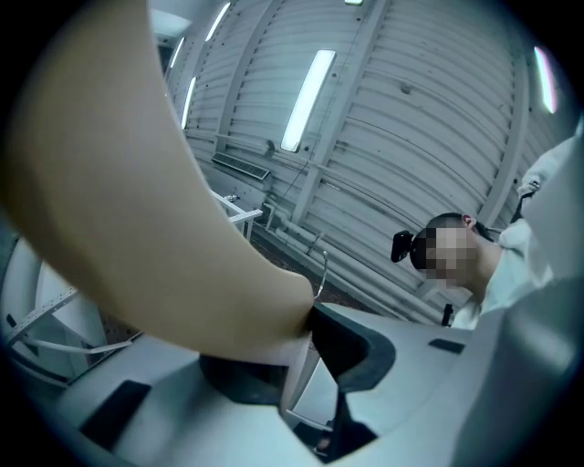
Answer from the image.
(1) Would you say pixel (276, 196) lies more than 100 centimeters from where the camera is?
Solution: Yep.
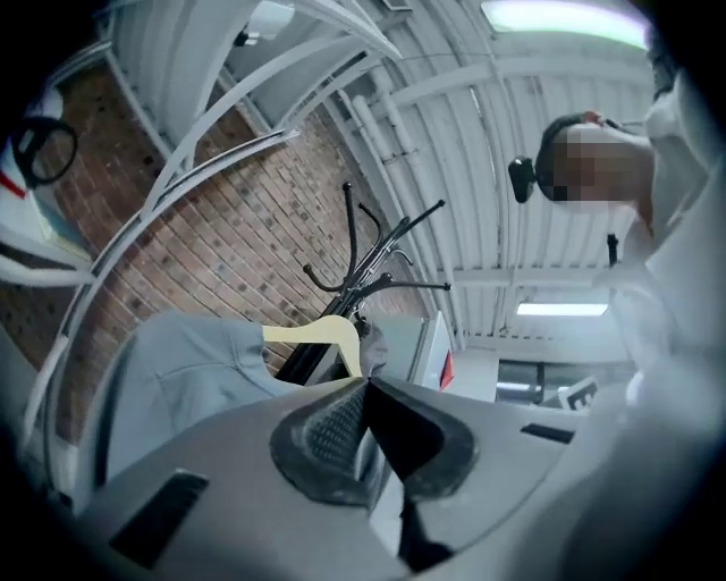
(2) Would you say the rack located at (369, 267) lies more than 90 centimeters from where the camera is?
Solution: Nope.
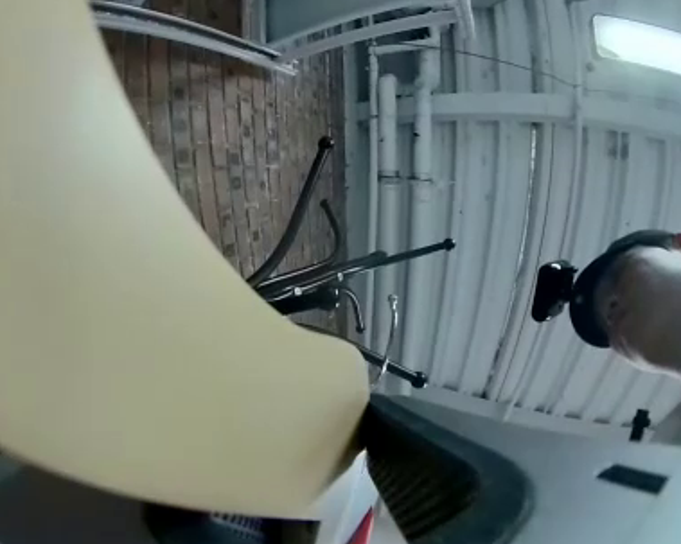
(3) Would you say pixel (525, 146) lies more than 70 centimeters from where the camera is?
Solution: Yep.
